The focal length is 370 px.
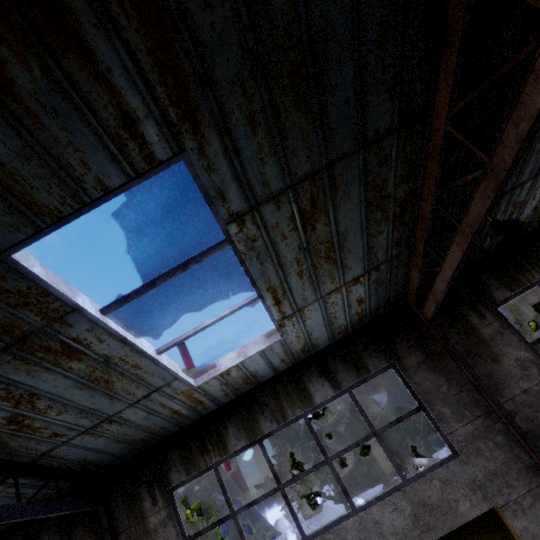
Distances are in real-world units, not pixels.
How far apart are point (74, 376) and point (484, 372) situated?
755cm

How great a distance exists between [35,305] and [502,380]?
816 centimetres

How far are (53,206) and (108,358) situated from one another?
266cm

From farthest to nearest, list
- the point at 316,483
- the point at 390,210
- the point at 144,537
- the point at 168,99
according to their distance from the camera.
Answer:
1. the point at 316,483
2. the point at 144,537
3. the point at 390,210
4. the point at 168,99

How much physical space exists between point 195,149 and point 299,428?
25.0 metres

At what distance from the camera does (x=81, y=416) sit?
19.7ft

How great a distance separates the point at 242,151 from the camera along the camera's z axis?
12.7 feet

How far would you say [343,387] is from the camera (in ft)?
26.1

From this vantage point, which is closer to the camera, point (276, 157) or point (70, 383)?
point (276, 157)

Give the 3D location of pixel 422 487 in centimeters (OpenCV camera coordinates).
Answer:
(284, 407, 684)

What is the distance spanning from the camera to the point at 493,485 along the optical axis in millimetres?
6668

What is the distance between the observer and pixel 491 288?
27.4 ft

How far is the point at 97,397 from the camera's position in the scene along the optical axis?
5.83 meters

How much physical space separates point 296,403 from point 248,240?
462 cm

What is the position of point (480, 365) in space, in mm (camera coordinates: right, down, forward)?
(4283, 1949, 7663)

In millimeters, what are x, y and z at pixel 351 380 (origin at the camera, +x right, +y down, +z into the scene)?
(1739, 2386, 7986)

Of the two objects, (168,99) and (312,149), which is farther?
(312,149)

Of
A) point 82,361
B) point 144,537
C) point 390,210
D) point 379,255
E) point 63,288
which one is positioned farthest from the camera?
point 144,537

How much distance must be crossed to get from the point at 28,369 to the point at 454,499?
7365 millimetres

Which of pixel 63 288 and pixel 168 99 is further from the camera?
pixel 63 288

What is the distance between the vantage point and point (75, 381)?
5.28 metres

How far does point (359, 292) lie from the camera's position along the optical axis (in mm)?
7263

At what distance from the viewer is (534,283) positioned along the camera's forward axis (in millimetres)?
8300
